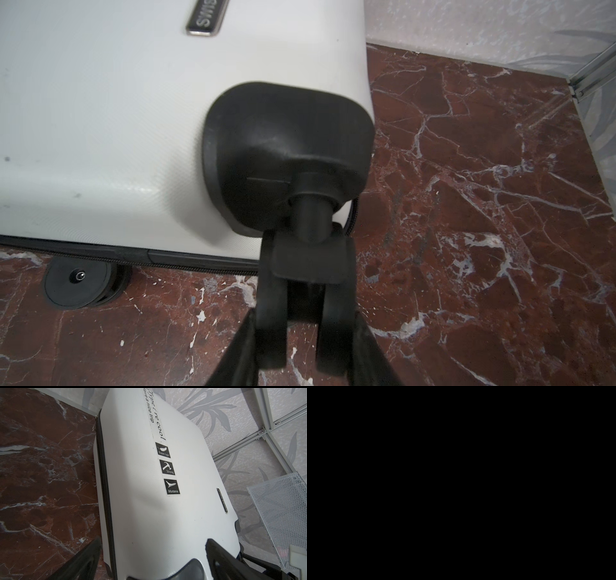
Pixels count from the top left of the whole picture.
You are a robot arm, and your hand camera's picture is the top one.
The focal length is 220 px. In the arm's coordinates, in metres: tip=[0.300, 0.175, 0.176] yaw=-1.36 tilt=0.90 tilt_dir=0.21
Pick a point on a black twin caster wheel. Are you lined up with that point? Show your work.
Black twin caster wheel: at (334, 310)
Where the gripper would land if lowered vertically: (297, 318)
Gap right in the image ≈ 0.012 m
Gap up in the image ≈ 0.004 m
Image right, in the arm's axes = (cos(yaw), sin(yaw)) = (cos(-1.36), sin(-1.36)) = (0.209, -0.978)
Image up, in the arm's axes = (-sin(yaw), cos(yaw)) = (0.978, 0.209)
Move = gap right * image right + gap up * image up = 0.012 * (0.209, -0.978) + 0.004 * (0.978, 0.209) = (0.006, -0.011) m
New position = tip + move = (0.300, 0.175) + (0.006, -0.011) = (0.306, 0.164) m
Length of the move = sqrt(0.006^2 + (-0.011)^2) = 0.013 m
Lined up (within 0.02 m)? 0.013 < 0.02, so yes
